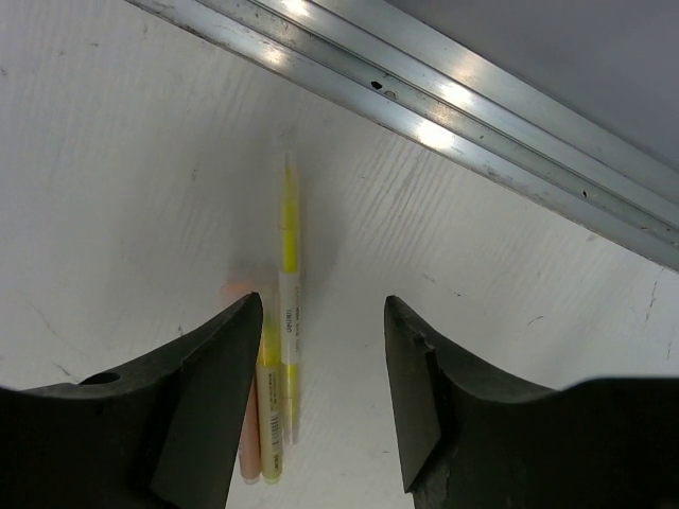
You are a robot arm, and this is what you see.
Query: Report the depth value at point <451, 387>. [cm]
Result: Approximately 7.1 centimetres
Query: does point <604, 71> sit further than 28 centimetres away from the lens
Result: No
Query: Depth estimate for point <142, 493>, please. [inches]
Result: Approximately 2.7 inches
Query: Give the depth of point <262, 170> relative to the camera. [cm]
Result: Approximately 17.1 centimetres
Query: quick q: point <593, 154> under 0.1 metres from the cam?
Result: No
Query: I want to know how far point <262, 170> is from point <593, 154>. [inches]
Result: Approximately 6.5 inches
